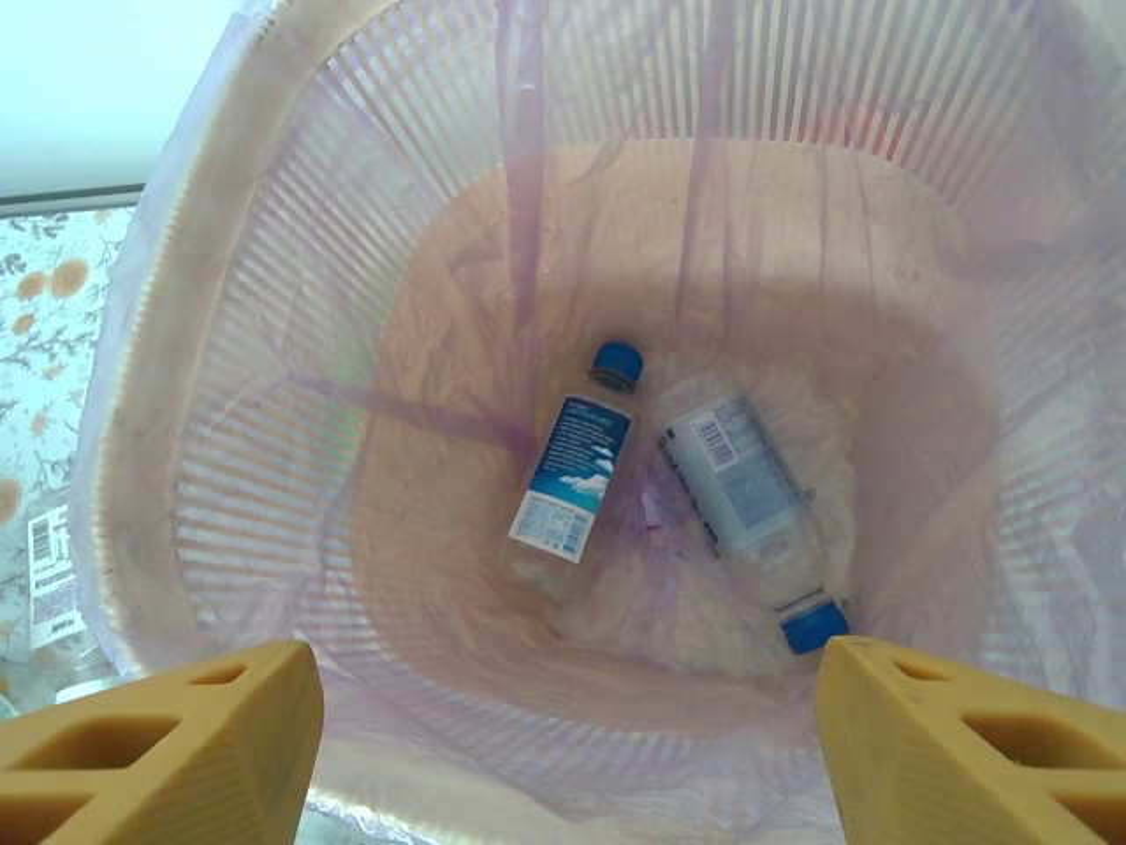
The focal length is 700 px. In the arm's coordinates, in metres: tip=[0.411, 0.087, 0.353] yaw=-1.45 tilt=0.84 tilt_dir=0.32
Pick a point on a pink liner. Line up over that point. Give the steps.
Pink liner: at (915, 440)
Where the gripper would land: (688, 678)
Offset right in the image ≈ 0.110 m
Offset up in the image ≈ 0.098 m
Image right, in the arm's axes = (cos(yaw), sin(yaw)) = (cos(-1.45), sin(-1.45)) = (0.121, -0.993)
Image up, in the arm's axes = (-sin(yaw), cos(yaw)) = (0.993, 0.121)
Move = offset right × image right + offset up × image up = 0.110 × (0.121, -0.993) + 0.098 × (0.993, 0.121) = (0.111, -0.097) m
Goal = tip + move = (0.411, 0.087) + (0.111, -0.097) = (0.522, -0.010) m
Length of the move = √(0.111² + (-0.097)²) = 0.147 m
Already lined up (within 0.02 m)? 0.147 ≥ 0.02, so no
